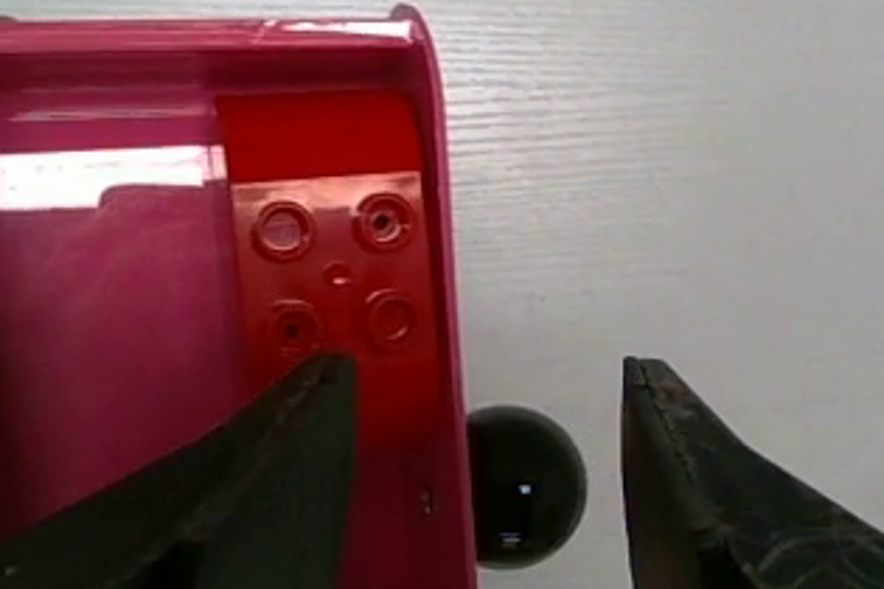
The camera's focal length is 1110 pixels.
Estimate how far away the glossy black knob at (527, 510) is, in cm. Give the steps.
True size ≈ 2.8 cm
Edge pixels: (527, 410), (527, 565)
Size in pixels = 565 − 410 = 155 px
Distance = focal length × true size ÷ size in pixels = 1110 × 2.8 ÷ 155 = 20.1 cm
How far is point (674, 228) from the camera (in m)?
0.36
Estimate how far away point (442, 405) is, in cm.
17.7
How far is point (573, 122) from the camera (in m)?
0.35
